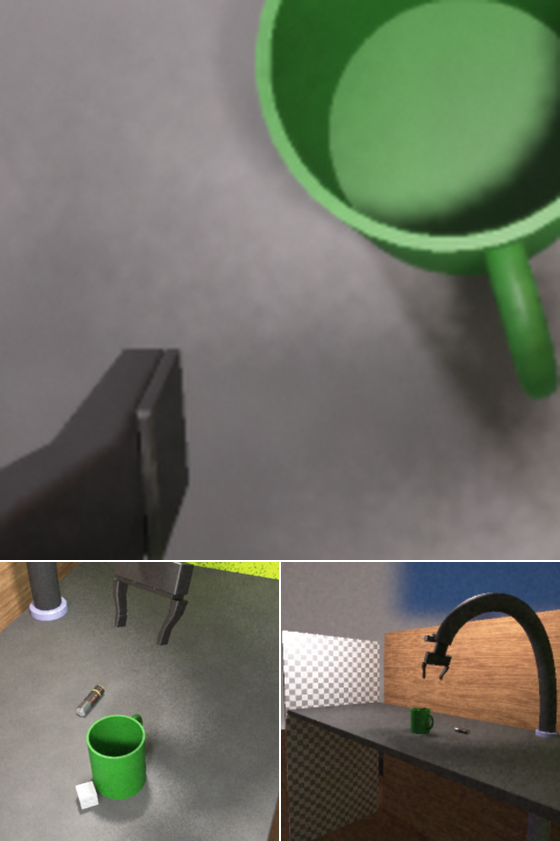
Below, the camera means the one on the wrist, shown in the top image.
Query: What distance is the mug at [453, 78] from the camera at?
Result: approx. 37 cm
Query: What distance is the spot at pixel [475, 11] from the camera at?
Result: approx. 37 cm
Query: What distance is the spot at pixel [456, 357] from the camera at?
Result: approx. 37 cm
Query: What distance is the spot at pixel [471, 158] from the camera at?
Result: approx. 37 cm
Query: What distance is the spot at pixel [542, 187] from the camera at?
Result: approx. 36 cm
